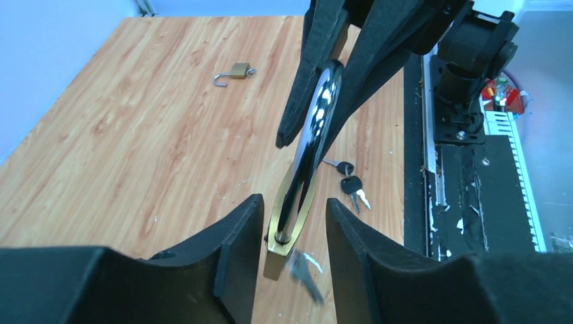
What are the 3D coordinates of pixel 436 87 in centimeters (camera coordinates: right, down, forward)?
(24.1, -13.0, 48.4)

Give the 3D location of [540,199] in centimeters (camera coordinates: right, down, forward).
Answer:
(32.4, 4.5, 37.6)

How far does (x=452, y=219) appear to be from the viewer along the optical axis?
1.240 ft

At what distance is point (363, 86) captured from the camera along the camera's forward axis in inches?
4.49

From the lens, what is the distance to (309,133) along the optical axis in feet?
0.27

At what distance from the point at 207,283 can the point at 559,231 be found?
45.4 centimetres

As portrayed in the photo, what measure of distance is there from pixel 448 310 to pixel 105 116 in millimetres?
668

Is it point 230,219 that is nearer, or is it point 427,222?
point 230,219

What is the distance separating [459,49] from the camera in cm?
37.6

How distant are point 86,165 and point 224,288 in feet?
1.81

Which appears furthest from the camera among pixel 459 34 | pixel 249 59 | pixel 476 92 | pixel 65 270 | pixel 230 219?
pixel 249 59

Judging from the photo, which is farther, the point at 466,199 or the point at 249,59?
the point at 249,59

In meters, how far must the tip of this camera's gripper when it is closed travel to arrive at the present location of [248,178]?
0.31

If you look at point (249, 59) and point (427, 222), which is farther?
point (249, 59)

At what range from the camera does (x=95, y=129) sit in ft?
1.81

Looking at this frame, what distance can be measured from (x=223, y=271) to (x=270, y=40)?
636 millimetres

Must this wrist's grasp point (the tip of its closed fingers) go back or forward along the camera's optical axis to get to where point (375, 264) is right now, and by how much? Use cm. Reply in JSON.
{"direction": "back", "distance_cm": 8.7}

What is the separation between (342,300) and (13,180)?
2.149ft

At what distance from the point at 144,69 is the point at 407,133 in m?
0.56

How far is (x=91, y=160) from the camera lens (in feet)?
1.68

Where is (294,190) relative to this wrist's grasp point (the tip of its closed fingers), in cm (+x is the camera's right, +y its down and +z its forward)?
(0.2, -1.0, -5.4)

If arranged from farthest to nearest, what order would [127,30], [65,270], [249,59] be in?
[127,30] → [249,59] → [65,270]

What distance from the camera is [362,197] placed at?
40.8cm

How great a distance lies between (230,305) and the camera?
0.269ft

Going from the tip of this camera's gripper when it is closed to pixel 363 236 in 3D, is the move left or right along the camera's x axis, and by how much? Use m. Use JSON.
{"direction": "right", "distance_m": 0.023}

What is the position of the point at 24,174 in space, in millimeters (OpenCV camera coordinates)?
(-474, 17, 512)

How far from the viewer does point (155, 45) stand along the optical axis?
68.0cm
